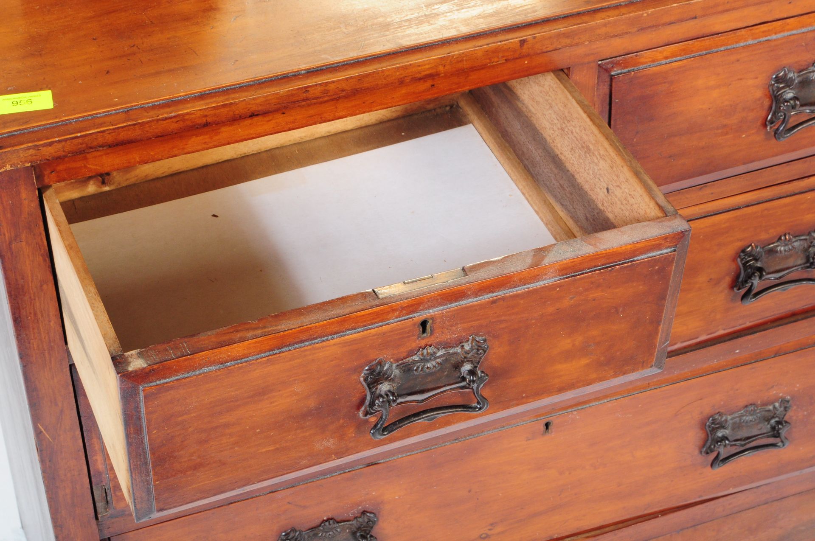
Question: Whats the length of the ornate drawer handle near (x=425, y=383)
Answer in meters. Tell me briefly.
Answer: Measured along its longest side, the ornate drawer handle near (x=425, y=383) is about 0.100 m.

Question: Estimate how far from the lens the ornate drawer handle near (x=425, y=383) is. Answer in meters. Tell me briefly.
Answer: Measured from the camera, the ornate drawer handle near (x=425, y=383) is 0.994 m away.

